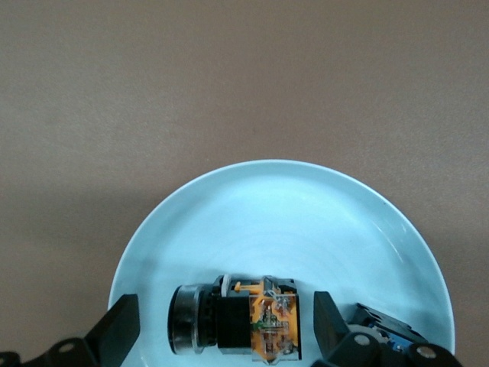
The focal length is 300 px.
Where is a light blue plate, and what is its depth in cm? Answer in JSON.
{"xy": [299, 221], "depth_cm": 17.4}
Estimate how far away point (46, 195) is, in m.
0.190
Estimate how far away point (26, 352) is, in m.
0.191
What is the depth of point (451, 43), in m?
0.169
